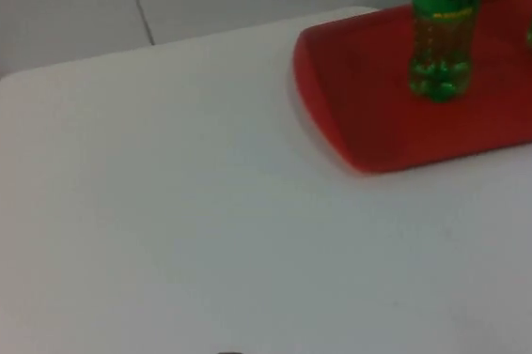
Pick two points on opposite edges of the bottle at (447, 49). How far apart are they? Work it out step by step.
True span ≈ 5.3 cm
Edges: (414, 48), (470, 50)
Span in the image = √((470 − 414)² + (50 − 48)²) = 56 px
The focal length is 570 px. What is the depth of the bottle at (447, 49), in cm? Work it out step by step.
Depth = focal length × true span ÷ span in the image = 570 × 5.3 ÷ 56 = 53.9 cm
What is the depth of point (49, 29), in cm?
71.6
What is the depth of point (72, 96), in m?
0.700
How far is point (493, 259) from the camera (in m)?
0.470
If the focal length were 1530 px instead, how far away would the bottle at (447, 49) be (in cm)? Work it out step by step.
Depth = focal length × true span ÷ span in the image = 1530 × 5.3 ÷ 56 = 144.8 cm
